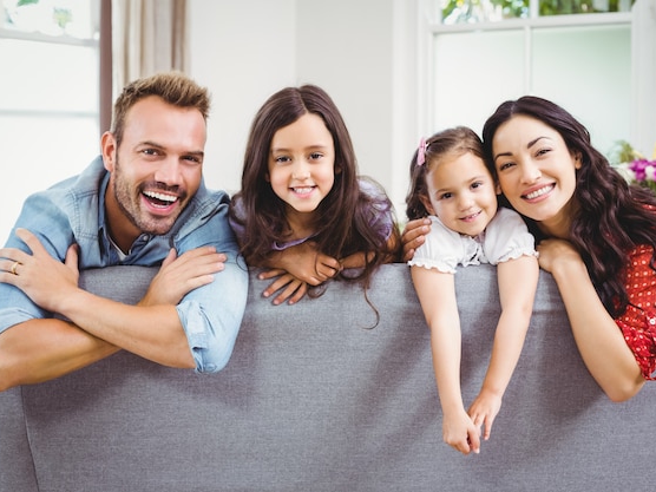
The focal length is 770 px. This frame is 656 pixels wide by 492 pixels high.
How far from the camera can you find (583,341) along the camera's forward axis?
1.58 metres

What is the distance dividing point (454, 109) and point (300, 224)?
3.47 metres

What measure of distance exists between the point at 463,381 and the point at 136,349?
682 millimetres

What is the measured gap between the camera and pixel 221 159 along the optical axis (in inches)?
196

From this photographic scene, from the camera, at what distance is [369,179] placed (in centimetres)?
203

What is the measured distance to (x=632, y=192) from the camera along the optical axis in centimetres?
183

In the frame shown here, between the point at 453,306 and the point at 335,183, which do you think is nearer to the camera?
the point at 453,306

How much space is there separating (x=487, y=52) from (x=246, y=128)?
1.65 m

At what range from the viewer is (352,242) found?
1824 mm

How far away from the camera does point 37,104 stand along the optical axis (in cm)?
429

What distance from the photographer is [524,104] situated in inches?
69.8

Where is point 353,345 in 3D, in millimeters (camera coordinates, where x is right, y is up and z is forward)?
(54, -210, 1636)

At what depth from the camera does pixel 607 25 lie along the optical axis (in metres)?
4.76

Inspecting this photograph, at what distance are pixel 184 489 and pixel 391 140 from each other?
3.52 m

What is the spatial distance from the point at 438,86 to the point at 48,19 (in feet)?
8.03

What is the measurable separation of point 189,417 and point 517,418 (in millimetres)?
701

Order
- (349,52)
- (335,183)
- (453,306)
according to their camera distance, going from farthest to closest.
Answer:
1. (349,52)
2. (335,183)
3. (453,306)

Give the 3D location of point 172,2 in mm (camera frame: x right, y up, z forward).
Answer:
(-909, 1425, 4542)

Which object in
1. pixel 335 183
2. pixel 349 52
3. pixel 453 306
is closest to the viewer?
pixel 453 306

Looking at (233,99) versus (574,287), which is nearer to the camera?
(574,287)

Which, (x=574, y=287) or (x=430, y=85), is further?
(x=430, y=85)

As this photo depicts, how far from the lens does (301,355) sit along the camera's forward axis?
1639mm

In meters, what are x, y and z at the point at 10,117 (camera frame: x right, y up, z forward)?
(-1.70, 0.69, 4.16)
